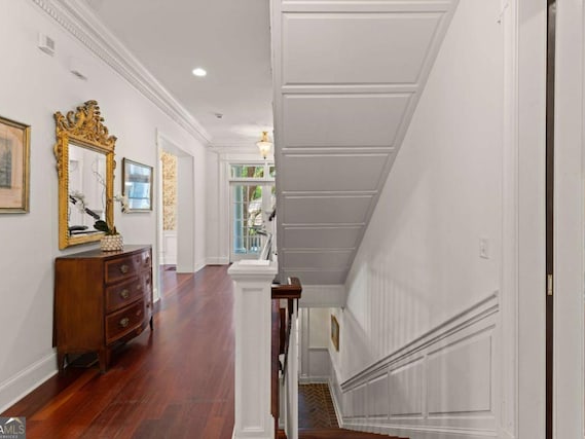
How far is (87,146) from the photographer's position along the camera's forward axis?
304cm

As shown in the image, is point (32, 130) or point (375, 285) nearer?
point (32, 130)

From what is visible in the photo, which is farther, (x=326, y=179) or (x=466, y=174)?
(x=326, y=179)

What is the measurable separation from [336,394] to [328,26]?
5364mm

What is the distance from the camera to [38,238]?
2.45m

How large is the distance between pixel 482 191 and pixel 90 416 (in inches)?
98.8

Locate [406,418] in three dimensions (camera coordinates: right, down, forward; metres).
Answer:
(0.92, 1.61, 2.88)

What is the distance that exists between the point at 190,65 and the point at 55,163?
187cm

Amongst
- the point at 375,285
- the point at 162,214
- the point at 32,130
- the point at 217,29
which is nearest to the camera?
the point at 32,130

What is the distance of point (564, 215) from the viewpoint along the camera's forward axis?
1.49 meters

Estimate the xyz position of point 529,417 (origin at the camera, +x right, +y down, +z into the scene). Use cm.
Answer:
(100, 83, 151)

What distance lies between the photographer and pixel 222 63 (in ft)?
12.4

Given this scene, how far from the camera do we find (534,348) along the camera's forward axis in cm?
150

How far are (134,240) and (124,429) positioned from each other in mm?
2529

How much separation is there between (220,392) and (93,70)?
289 centimetres

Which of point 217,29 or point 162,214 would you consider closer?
point 217,29

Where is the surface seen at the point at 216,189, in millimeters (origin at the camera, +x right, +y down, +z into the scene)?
(-1669, -655, 7792)

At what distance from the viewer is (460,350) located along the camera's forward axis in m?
2.03

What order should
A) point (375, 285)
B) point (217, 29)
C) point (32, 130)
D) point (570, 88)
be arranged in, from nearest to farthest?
point (570, 88), point (32, 130), point (217, 29), point (375, 285)

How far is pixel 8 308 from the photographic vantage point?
2.18m

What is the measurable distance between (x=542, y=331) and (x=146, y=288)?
310 centimetres

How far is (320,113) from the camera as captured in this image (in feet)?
8.99

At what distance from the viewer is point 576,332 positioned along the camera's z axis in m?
1.47
